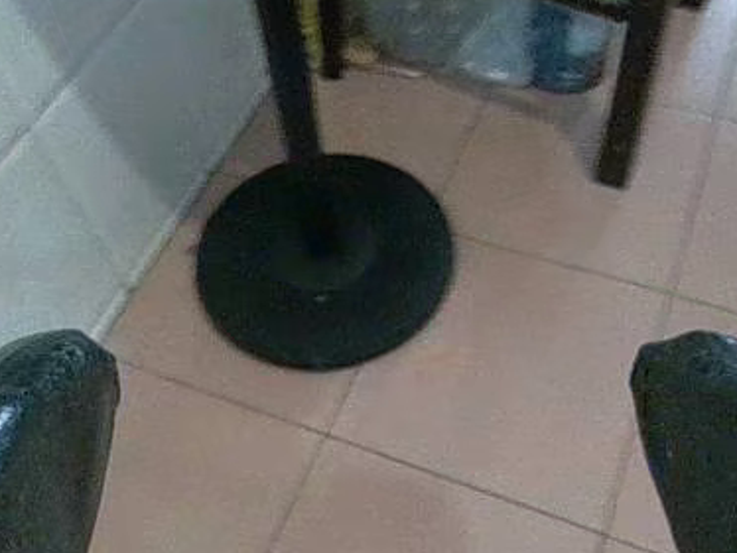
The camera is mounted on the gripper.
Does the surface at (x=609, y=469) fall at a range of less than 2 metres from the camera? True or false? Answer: true
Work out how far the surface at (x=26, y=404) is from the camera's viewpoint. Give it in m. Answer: 0.075 metres
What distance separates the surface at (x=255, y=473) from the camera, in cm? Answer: 78.9 centimetres
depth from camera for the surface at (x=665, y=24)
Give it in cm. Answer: 77.4 centimetres
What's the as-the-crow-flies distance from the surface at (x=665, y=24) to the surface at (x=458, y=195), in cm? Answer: 28.3 centimetres
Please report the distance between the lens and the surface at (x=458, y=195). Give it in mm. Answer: 945 millimetres
